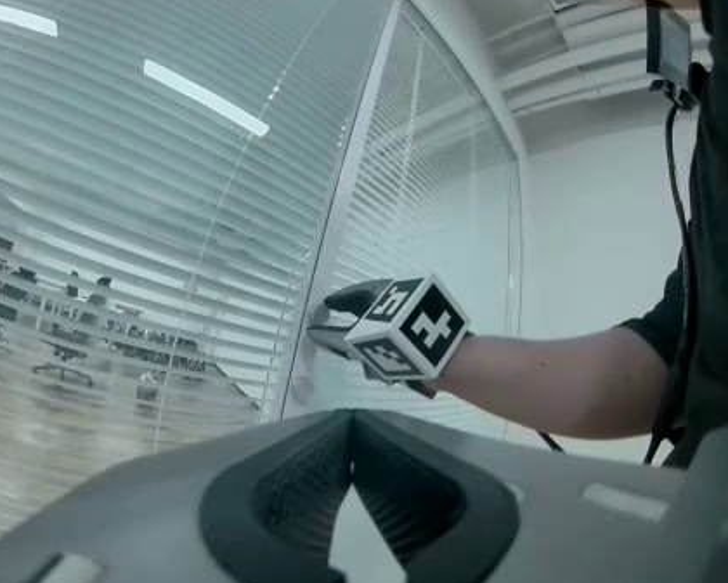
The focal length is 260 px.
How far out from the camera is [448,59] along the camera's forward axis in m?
0.719

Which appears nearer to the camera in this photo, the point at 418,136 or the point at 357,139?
the point at 357,139

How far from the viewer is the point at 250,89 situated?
1.034 feet

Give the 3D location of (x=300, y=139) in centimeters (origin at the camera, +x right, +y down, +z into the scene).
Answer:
(-10.1, -24.4, 37.6)

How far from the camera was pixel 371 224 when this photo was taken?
47.0 centimetres

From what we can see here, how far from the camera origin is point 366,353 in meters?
0.242

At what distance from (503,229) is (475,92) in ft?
1.808

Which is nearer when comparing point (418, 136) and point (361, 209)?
point (361, 209)

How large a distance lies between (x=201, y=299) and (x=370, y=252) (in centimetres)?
28.5

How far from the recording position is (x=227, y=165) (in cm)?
30.4

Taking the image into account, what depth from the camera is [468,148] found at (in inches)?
30.41

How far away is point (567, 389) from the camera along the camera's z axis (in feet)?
0.605

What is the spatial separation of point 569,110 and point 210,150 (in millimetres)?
1735

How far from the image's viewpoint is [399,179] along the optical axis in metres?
0.529

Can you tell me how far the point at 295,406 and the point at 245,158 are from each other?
0.360m

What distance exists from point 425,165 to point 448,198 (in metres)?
0.112

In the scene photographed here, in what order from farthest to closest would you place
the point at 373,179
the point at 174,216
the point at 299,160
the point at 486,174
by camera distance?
1. the point at 486,174
2. the point at 373,179
3. the point at 299,160
4. the point at 174,216

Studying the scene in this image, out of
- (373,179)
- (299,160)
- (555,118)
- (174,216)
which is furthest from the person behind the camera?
(555,118)

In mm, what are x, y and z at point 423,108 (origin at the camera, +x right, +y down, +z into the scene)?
(164, -493, 611)

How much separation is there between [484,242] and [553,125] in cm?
100.3

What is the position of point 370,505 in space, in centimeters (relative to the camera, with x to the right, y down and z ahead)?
(0.3, 8.6, 8.9)

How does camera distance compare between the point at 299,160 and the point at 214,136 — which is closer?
the point at 214,136

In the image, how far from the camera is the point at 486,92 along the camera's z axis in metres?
0.845
